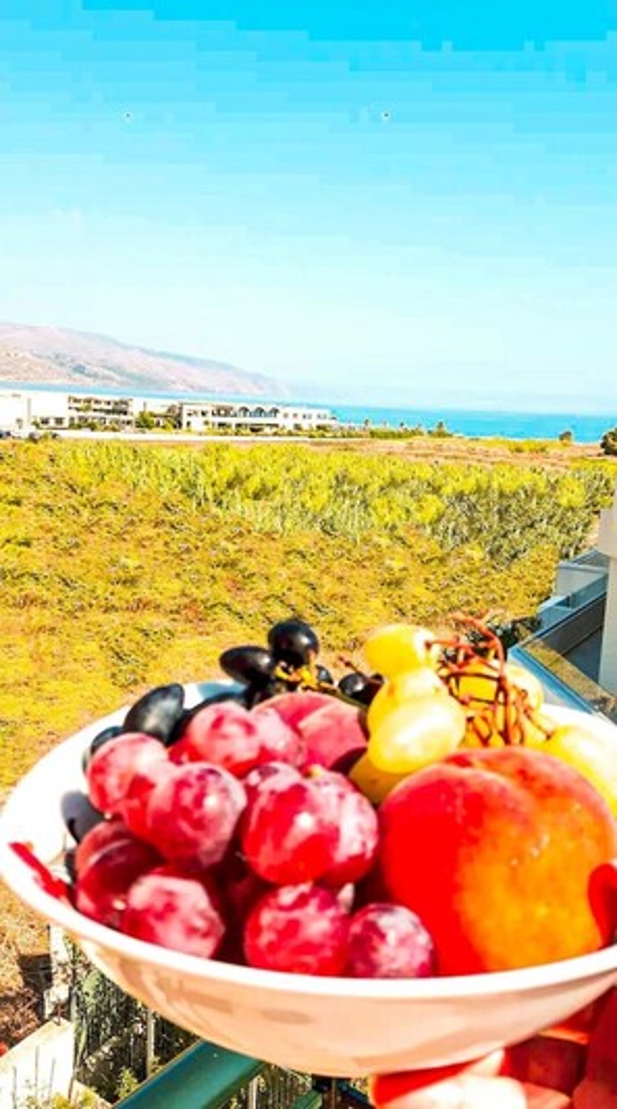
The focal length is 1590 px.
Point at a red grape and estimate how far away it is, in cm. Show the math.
Position in the image: (289, 831)
Edges: (281, 775), (296, 883)
Span in the image = sqrt((296 - 281)**2 + (883 - 775)**2) = 109 px
Actual span ~ 2.2 cm
Distance = focal length * actual span / span in the image = 1590 * 2.2 / 109 = 32.1 cm
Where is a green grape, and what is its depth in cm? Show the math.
Position in the image: (416, 734)
Edges: (370, 761), (462, 709)
Span in the image = sqrt((462 - 370)**2 + (761 - 709)**2) = 106 px
Actual span ~ 2.4 cm
Distance = focal length * actual span / span in the image = 1590 * 2.4 / 106 = 36.0 cm
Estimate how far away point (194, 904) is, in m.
0.33
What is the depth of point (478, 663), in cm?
39.0
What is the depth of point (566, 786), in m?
0.34
